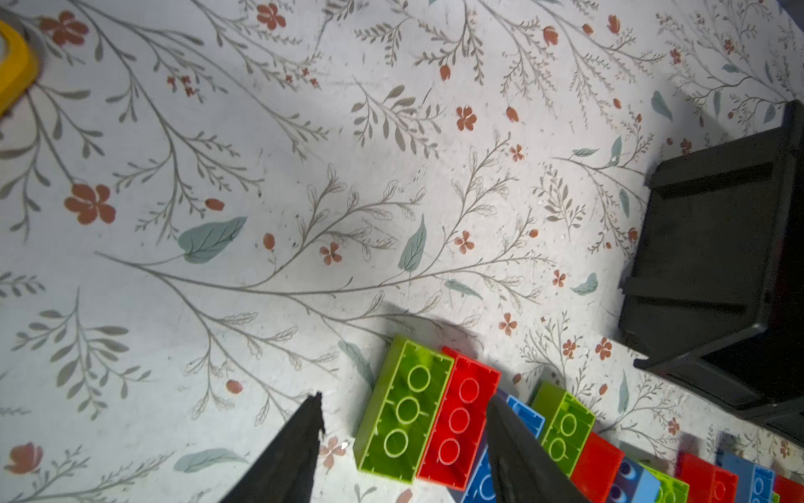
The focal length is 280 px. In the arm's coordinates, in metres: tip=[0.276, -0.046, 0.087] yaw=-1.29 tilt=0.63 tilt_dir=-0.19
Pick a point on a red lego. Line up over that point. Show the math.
Red lego: at (459, 426)
Spot straight below the gripper: (362, 355)
Gap right in the image ≈ 0.051 m
Gap up in the image ≈ -0.037 m
Image right, in the arm's axes = (cos(yaw), sin(yaw)) = (cos(-1.29), sin(-1.29)) = (0.277, -0.961)
Image up, in the arm's axes = (-sin(yaw), cos(yaw)) = (0.961, 0.277)
Move = gap right × image right + gap up × image up = 0.051 × (0.277, -0.961) + (-0.037) × (0.961, 0.277) = (-0.021, -0.059) m
New position = tip + move = (0.276, -0.046) + (-0.021, -0.059) = (0.255, -0.105) m
Distance to move = √((-0.021)² + (-0.059)²) = 0.063 m
Lined up to begin with (within 0.02 m)? 0.063 ≥ 0.02, so no
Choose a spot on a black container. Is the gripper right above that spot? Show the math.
Black container: at (713, 308)
Spot straight below the gripper: (362, 355)
Gap right in the image ≈ 0.203 m
Gap up in the image ≈ 0.023 m
Image right, in the arm's axes = (cos(yaw), sin(yaw)) = (cos(-1.29), sin(-1.29)) = (0.277, -0.961)
Image up, in the arm's axes = (-sin(yaw), cos(yaw)) = (0.961, 0.277)
Move = gap right × image right + gap up × image up = 0.203 × (0.277, -0.961) + 0.023 × (0.961, 0.277) = (0.078, -0.189) m
New position = tip + move = (0.276, -0.046) + (0.078, -0.189) = (0.354, -0.235) m
Distance to move = √(0.078² + (-0.189)²) = 0.204 m
Lined up (within 0.02 m)? 0.204 ≥ 0.02, so no
